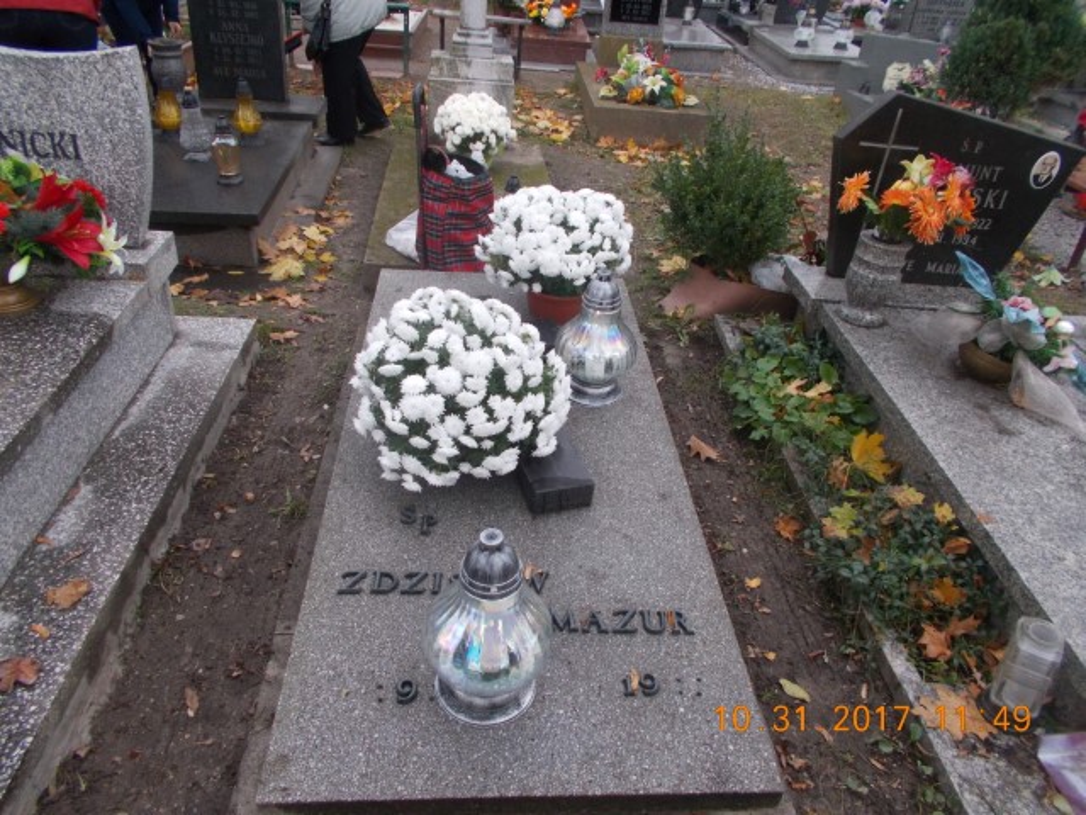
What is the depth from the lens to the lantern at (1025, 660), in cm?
159.2
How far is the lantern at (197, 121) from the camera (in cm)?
368.9
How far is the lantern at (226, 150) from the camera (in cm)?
345.0
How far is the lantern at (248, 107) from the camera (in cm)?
389.7
